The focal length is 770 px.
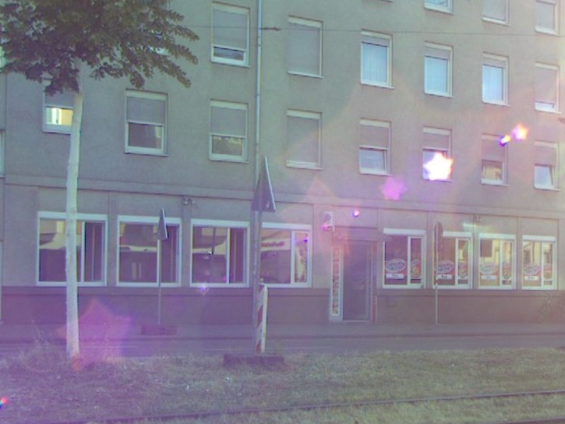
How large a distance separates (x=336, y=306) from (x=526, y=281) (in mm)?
8041

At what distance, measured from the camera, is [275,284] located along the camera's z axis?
2279cm

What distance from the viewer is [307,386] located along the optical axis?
9.13 meters

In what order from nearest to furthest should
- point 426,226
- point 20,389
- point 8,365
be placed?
point 20,389 → point 8,365 → point 426,226

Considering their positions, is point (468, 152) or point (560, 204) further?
point (560, 204)

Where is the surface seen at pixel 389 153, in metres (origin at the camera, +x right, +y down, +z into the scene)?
(3.43, -1.79, 25.06)

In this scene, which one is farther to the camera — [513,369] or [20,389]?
[513,369]

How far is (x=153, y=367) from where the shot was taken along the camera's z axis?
9.94 m

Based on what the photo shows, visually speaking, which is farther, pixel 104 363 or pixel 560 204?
pixel 560 204

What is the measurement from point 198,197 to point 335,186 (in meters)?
4.60

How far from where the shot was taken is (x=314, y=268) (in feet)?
76.8

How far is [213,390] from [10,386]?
2.25 metres

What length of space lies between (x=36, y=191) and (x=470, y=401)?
14.1 m

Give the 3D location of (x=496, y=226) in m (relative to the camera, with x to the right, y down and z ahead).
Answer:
(7.49, 0.50, 27.30)

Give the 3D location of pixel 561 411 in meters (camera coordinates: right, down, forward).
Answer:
(2.92, 2.01, 8.08)

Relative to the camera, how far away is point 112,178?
67.3 ft

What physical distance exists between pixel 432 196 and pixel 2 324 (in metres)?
14.5

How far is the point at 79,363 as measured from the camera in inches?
369

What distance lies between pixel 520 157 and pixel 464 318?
21.3 ft

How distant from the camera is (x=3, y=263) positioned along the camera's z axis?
1906 centimetres

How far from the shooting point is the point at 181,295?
2133 cm

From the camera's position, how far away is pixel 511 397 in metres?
8.85

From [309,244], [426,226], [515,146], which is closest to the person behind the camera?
[309,244]
